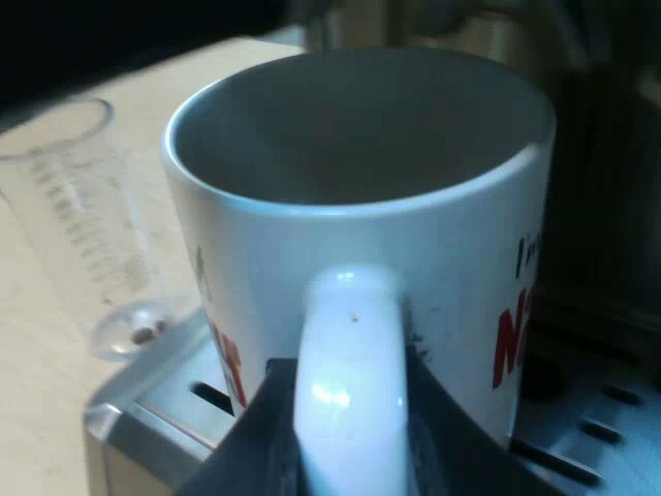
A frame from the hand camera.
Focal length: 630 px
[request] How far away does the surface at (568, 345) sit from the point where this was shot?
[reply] 20.1 cm
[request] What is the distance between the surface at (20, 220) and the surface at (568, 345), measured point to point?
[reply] 21.2 cm
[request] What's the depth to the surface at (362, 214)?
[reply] 11.0 cm
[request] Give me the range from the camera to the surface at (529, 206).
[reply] 12.8 cm
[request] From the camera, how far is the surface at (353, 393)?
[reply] 9.0 cm
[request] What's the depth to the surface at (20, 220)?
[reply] 25.5 cm
